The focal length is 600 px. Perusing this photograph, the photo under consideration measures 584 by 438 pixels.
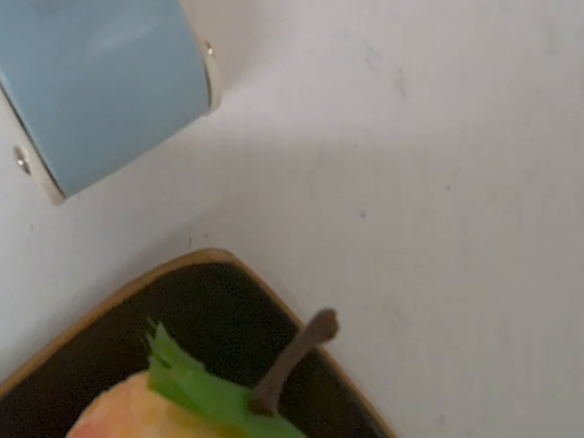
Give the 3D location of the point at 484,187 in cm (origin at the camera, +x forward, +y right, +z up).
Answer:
(15.8, 4.3, 0.7)

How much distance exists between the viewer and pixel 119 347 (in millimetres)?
111

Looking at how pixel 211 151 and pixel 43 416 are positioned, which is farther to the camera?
pixel 211 151

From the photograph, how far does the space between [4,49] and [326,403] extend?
84 millimetres

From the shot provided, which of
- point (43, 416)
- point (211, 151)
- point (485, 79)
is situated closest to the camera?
point (43, 416)

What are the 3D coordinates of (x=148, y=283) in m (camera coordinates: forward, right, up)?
(0.113, -0.028, -0.012)

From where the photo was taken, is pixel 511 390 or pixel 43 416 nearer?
pixel 43 416

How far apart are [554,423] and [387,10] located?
99mm

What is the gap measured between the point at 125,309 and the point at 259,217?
0.140ft

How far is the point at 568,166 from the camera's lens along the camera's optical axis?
16.5 cm

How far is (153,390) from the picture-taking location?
3.52 inches

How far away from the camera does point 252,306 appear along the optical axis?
0.387 ft

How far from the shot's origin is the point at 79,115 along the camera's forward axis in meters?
0.098

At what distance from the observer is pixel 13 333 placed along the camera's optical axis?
4.90 inches

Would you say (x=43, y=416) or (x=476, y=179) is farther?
(x=476, y=179)

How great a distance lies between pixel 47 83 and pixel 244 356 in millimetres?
60

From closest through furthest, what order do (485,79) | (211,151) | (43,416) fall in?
(43,416)
(211,151)
(485,79)

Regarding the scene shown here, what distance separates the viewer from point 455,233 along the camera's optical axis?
155mm

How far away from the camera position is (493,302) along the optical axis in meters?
0.155

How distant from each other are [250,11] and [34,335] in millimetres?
89

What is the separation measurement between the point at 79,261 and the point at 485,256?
0.096 meters

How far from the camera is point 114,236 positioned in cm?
13.3

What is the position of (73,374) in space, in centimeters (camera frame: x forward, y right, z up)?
(10.8, -4.2, -2.8)
